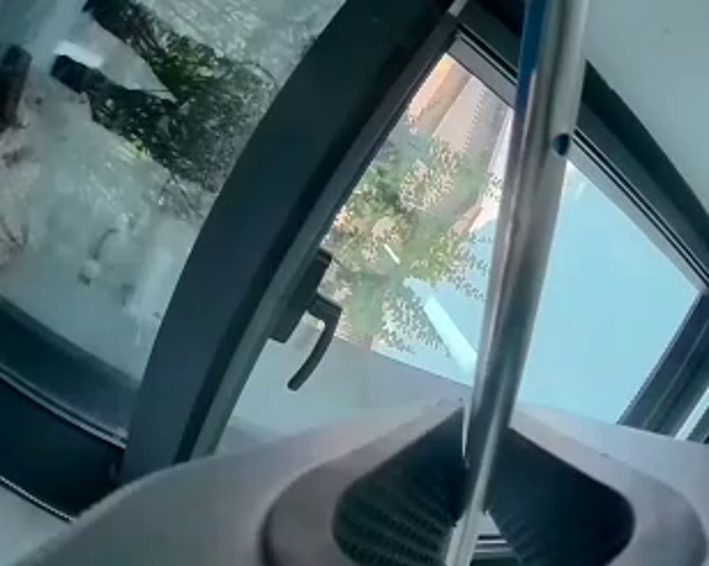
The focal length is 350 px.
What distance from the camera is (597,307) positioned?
483 millimetres

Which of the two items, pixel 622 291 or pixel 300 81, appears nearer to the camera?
pixel 300 81

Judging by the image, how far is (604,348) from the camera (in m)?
0.523

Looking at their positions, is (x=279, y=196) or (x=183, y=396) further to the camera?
(x=183, y=396)

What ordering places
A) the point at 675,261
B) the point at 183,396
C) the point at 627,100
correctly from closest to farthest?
the point at 627,100
the point at 183,396
the point at 675,261

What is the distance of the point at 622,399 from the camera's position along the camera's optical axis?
0.588m

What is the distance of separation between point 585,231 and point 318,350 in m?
0.402

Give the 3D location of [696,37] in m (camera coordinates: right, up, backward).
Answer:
(0.230, 0.174, -0.129)

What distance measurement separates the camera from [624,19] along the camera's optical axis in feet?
0.538

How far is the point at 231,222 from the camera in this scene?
0.309 meters

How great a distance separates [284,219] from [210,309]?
11.1 cm

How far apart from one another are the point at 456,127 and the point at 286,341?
0.989ft

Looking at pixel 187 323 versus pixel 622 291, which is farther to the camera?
pixel 622 291

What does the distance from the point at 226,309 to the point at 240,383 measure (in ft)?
0.269

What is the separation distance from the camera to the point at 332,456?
81 mm

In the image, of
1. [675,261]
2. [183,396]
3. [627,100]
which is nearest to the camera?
[627,100]

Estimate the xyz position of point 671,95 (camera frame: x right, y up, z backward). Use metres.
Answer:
(0.269, 0.165, -0.193)

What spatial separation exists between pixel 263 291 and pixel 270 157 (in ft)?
0.389

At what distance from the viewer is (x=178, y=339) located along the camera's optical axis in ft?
1.137

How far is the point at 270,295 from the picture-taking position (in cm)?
33.1

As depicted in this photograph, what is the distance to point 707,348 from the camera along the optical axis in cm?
44.9

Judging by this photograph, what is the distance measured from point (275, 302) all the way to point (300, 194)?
0.101 m

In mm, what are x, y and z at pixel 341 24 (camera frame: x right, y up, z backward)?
(-23, 213, -252)
